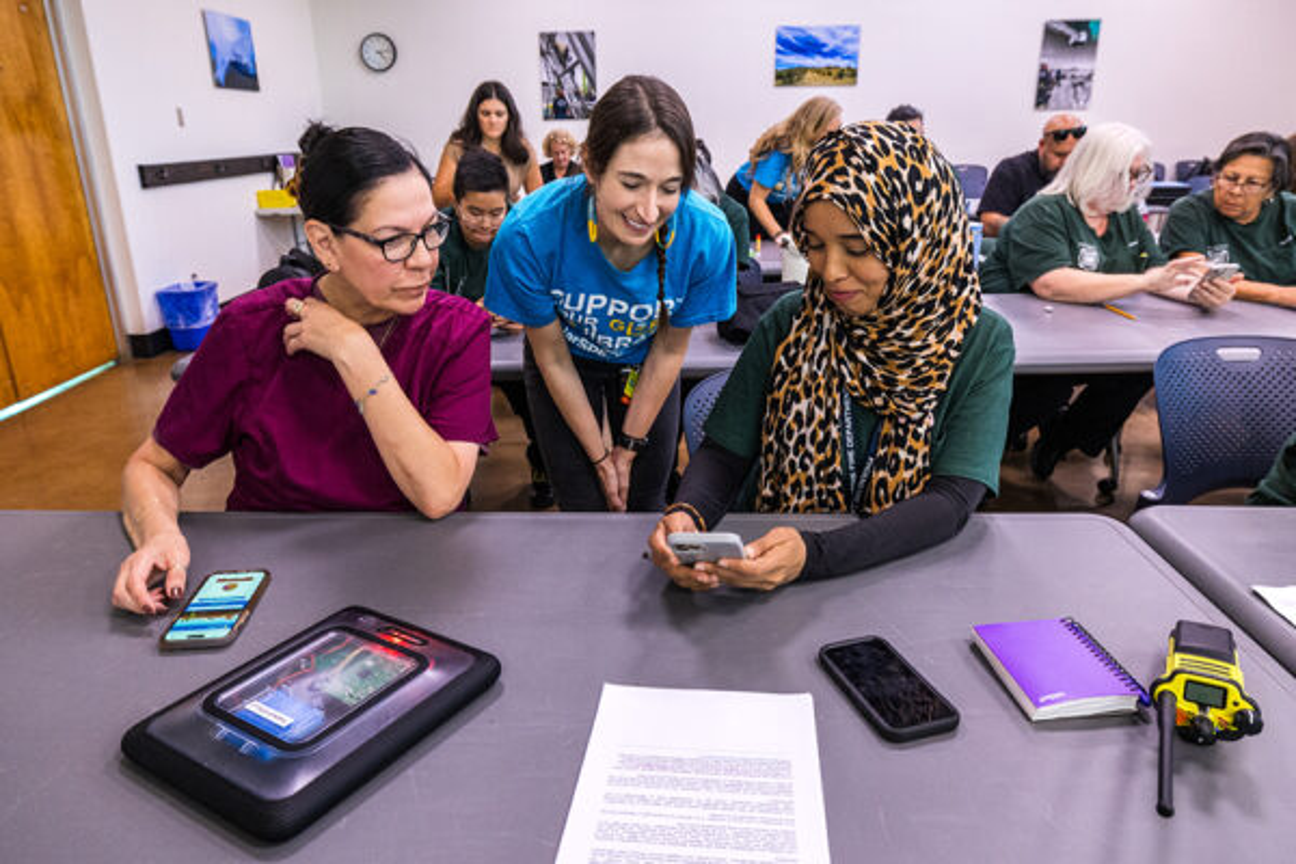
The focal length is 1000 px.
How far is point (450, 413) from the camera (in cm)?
129.9
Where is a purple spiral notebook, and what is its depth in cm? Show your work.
Pixel: (1057, 668)
Edge pixels: (973, 633), (1148, 703)
Apparent size = sqrt((1148 - 973)^2 + (703 - 633)^2) = 188 px
Physical size: about 17.4 cm
Depth = focal length * physical size / apparent size = 1000 * 17.4 / 188 = 92.6 cm
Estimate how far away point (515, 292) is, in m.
1.614
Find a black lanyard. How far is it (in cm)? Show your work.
Pixel: (869, 456)
Edge pixels: (843, 387), (858, 510)
Apparent size = sqrt((858 - 843)^2 + (510 - 387)^2) = 124 px
Physical size: about 16.7 cm
Depth = focal length * physical size / apparent size = 1000 * 16.7 / 124 = 134.7 cm
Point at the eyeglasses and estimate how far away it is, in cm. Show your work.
Pixel: (402, 240)
Edge pixels: (333, 230), (443, 238)
Apparent size = sqrt((443 - 333)^2 + (238 - 230)^2) = 110 px
Physical size: about 13.8 cm
Depth = focal length * physical size / apparent size = 1000 * 13.8 / 110 = 125.5 cm
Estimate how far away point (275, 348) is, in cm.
128.4
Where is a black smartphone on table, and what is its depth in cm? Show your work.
Pixel: (888, 690)
Edge pixels: (828, 644), (949, 731)
Apparent size = sqrt((949 - 828)^2 + (731 - 644)^2) = 149 px
Physical size: about 13.7 cm
Depth = focal length * physical size / apparent size = 1000 * 13.7 / 149 = 91.9 cm
